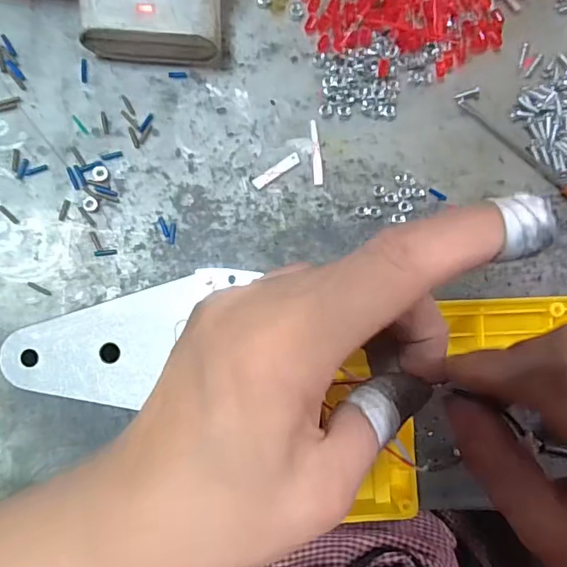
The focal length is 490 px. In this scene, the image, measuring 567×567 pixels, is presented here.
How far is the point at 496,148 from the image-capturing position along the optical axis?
0.909ft

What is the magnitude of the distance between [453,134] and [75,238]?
20.4 cm

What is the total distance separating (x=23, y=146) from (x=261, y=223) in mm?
118

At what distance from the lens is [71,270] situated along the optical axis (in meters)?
0.24

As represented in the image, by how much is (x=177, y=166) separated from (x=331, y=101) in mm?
87

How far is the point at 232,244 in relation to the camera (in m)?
0.26

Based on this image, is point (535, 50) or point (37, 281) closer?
point (37, 281)

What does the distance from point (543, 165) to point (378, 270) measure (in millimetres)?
212

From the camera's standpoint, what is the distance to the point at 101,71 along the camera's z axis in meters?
0.26

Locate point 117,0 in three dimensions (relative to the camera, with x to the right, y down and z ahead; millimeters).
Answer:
(-72, -123, 233)

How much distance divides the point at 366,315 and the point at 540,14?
0.863 ft

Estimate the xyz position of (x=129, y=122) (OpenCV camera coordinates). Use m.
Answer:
(-0.075, -0.078, 0.255)

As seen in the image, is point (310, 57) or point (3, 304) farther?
point (310, 57)

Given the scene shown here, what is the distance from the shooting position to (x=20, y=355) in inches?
8.90

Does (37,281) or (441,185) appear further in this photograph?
(441,185)

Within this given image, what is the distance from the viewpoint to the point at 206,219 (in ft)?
0.83

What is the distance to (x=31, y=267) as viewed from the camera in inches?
9.57

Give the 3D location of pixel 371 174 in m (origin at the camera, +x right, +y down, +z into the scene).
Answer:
(0.047, -0.057, 0.267)

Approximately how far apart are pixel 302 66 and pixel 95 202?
0.13m

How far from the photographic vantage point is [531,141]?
27.6cm

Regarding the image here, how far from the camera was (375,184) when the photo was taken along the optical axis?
0.27m
